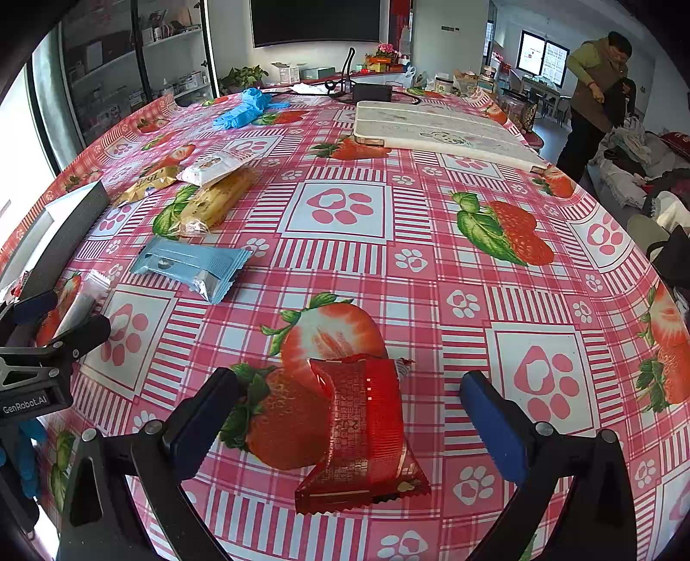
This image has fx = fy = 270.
Q: hey which is further back, pixel (241, 134) or pixel (546, 341)
A: pixel (241, 134) B: pixel (546, 341)
A: A
Q: Distance of pixel (352, 107) from camera < 60 centimeters?
A: Yes B: No
A: A
Q: Of the two, pixel (533, 149) and pixel (309, 260), which one is farther back?
A: pixel (533, 149) B: pixel (309, 260)
A: A
Q: What is the distance between the camera and pixel (388, 159)?
A: 23.4 centimeters B: 43.3 centimeters
A: A
Q: From pixel (546, 341), how far is pixel (388, 159)?
A: 20.9 centimeters B: 33.6 centimeters C: 13.0 centimeters
A: A
Q: Would you say pixel (441, 212) sits under 8 centimeters away from the camera?
A: No B: Yes
A: A
